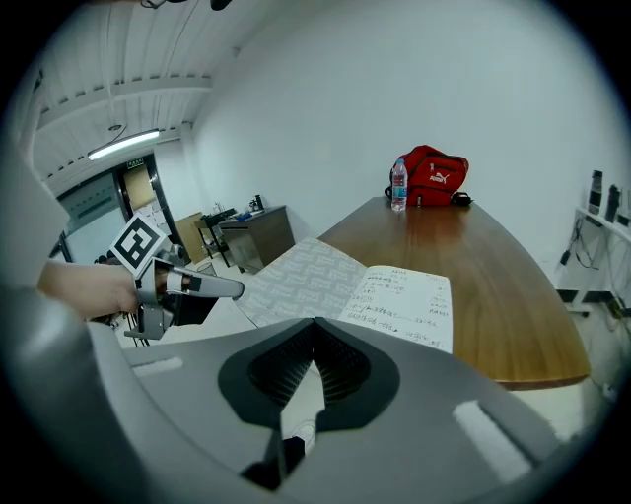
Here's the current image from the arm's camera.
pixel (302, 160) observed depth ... 44.2 inches
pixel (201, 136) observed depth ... 70.8 inches
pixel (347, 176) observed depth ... 38.9 inches
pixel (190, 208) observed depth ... 105.5 inches
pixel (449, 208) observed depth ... 19.7 inches
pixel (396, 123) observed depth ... 25.4 inches
